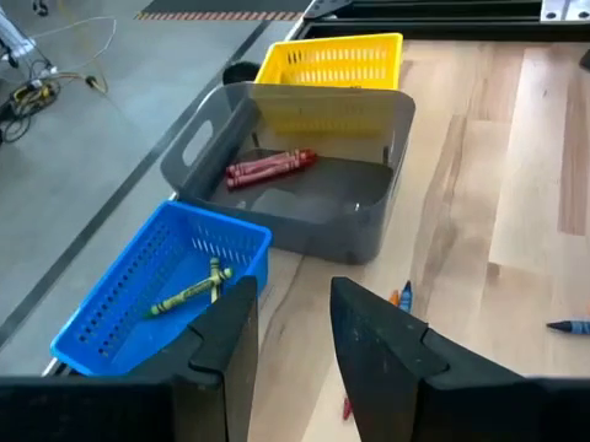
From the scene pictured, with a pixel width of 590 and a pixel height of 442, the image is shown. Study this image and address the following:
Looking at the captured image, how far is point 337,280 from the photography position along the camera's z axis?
0.105 metres

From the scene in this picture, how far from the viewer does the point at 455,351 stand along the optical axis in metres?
0.068

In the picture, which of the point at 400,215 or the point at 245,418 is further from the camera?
the point at 400,215

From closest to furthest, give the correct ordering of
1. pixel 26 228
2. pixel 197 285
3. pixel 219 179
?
pixel 197 285 < pixel 219 179 < pixel 26 228

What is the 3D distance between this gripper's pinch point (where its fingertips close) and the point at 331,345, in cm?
20.7

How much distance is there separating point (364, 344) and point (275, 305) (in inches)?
9.97

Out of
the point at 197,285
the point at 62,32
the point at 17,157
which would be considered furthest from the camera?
the point at 62,32

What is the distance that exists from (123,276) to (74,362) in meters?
0.079

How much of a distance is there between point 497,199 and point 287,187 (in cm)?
19.1

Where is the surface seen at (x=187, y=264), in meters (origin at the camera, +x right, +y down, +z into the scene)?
(-0.101, 0.041, 0.364)

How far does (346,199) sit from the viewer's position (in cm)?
38.7

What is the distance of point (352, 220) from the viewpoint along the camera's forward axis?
290 mm

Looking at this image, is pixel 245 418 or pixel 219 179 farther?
pixel 219 179

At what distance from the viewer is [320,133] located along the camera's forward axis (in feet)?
1.377

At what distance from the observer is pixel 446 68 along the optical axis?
489 mm

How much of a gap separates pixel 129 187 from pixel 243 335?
1807 millimetres

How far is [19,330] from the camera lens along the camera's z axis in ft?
4.372

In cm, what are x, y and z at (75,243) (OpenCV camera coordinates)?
(-90.0, 9.3, 155.2)

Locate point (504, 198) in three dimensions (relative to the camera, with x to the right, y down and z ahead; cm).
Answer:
(18.0, -2.0, 36.1)

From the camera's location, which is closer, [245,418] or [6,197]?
[245,418]

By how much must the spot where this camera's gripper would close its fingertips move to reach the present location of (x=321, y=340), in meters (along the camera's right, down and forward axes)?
(0.019, 0.071, 0.195)

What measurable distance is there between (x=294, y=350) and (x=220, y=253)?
11.0cm

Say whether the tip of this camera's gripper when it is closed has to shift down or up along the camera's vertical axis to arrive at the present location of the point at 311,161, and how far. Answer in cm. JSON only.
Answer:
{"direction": "up", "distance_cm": 8.2}

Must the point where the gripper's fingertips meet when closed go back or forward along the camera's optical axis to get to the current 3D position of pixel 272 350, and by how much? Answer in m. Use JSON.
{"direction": "forward", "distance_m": 0.195}

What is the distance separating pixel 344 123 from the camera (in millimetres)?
400

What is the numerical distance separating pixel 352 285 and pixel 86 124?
2391 mm

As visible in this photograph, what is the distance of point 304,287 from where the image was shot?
13.20 inches
